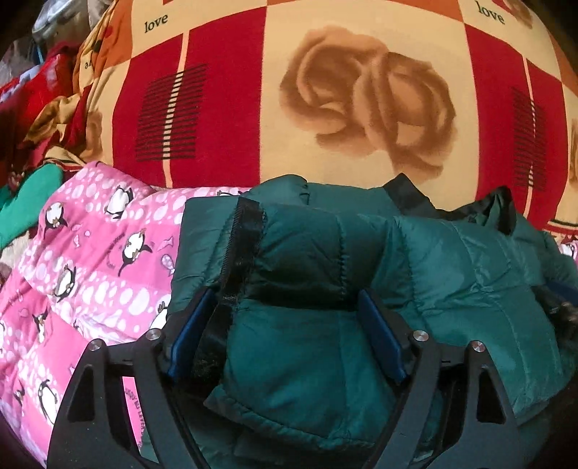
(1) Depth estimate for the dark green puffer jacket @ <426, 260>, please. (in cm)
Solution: 10.8
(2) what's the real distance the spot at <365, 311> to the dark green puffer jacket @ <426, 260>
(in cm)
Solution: 4.9
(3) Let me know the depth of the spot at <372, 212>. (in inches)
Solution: 7.2
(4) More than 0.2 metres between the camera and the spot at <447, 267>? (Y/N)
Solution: N
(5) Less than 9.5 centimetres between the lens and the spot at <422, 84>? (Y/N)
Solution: N
